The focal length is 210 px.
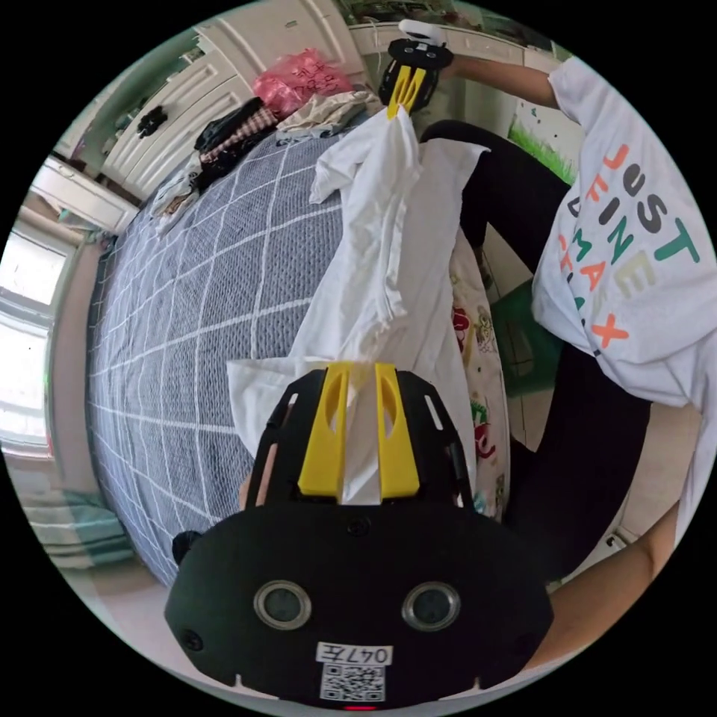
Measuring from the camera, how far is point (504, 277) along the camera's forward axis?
73.0cm

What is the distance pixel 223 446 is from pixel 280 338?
9.06 inches

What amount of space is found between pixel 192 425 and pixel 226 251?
1.317ft

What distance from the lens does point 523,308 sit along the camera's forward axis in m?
0.434

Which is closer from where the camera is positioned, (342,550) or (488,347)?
(342,550)

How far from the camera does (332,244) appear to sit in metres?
0.312

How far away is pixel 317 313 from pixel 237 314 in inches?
7.19

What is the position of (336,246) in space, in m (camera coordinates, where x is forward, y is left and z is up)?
(0.309, 0.040, 0.191)

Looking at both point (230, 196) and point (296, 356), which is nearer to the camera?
point (296, 356)

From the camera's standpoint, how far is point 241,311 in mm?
347

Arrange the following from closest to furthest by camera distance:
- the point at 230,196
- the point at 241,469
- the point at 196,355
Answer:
the point at 241,469 → the point at 196,355 → the point at 230,196

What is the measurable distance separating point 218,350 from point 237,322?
0.068 meters

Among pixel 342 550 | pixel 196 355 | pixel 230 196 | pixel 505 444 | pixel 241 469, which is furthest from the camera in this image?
pixel 230 196

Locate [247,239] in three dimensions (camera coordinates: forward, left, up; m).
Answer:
(0.378, 0.251, 0.277)

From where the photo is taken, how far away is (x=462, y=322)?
0.886 feet

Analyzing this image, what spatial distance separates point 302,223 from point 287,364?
26.9 centimetres

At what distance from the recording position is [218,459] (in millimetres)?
325

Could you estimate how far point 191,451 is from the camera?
0.345 metres

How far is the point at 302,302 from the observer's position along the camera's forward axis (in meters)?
0.308

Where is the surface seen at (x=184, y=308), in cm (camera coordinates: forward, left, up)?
(41.3, 44.8, 14.3)

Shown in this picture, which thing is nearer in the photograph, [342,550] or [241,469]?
[342,550]

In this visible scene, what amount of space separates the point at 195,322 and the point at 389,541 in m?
0.538

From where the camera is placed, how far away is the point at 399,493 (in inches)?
2.41
